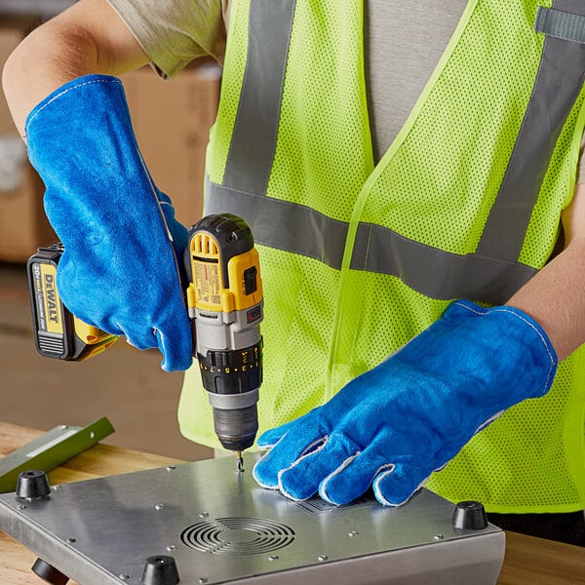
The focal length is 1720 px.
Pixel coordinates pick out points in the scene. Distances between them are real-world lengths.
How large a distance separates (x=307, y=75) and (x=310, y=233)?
0.77 ft

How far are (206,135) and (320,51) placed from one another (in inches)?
176

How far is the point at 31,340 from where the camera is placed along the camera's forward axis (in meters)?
6.97

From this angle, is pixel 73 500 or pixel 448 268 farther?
pixel 448 268

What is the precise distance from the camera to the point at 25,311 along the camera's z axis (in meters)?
7.21

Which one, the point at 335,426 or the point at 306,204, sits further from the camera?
the point at 306,204

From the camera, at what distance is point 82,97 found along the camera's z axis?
2038mm

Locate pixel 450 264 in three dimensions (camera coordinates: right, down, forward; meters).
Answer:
(0.21, -0.04, 2.26)

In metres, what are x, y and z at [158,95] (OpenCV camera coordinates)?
(-0.52, -0.77, 6.70)

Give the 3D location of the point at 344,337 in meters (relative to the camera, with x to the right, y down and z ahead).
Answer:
(0.07, 0.06, 2.32)

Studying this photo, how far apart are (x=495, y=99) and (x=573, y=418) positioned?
0.51 metres

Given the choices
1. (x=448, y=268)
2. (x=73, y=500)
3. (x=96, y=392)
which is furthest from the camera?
(x=96, y=392)

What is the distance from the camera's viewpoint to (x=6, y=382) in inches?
255

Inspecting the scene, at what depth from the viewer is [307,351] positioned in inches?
93.6

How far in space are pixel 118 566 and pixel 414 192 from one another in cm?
76

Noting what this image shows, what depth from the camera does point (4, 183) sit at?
7304mm

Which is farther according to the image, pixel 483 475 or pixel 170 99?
pixel 170 99

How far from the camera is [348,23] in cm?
215

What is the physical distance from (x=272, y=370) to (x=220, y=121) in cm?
36

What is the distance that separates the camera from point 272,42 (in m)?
2.24

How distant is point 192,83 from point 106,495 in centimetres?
476

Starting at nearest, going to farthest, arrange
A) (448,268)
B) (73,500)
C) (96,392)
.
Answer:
(73,500), (448,268), (96,392)

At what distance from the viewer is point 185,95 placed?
21.8ft
